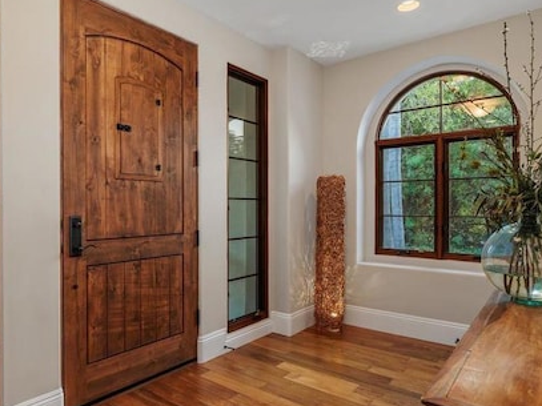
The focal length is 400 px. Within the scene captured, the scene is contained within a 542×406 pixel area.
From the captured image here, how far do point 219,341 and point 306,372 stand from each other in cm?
74

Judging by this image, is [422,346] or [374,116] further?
[374,116]

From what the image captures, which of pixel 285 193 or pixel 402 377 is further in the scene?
pixel 285 193

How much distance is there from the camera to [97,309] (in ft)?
7.75

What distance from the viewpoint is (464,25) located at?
353cm

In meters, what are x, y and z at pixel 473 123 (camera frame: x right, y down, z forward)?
(1.73, -0.69, 3.67)

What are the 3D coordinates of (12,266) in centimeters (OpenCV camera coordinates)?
(-132, 33, 190)

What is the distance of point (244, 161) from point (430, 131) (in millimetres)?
1762

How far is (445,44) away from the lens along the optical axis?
368 centimetres

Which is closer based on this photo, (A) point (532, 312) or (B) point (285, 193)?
(A) point (532, 312)

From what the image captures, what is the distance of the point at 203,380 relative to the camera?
2.75m

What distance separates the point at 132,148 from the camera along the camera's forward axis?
2575 millimetres

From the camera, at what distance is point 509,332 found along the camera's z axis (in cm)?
130

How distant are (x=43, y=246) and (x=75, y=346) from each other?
64cm

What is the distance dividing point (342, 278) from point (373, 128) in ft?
5.12

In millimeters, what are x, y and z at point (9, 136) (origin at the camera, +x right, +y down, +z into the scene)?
(-1322, -337, 1891)

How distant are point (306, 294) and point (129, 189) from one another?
218 centimetres

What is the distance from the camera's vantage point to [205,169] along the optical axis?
3.12 m

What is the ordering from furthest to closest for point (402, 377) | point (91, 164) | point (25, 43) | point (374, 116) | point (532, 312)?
1. point (374, 116)
2. point (402, 377)
3. point (91, 164)
4. point (25, 43)
5. point (532, 312)

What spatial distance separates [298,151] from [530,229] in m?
2.53

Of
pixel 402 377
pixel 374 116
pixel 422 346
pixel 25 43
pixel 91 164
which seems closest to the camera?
pixel 25 43

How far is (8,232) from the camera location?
188 centimetres

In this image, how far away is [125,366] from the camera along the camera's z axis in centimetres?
252
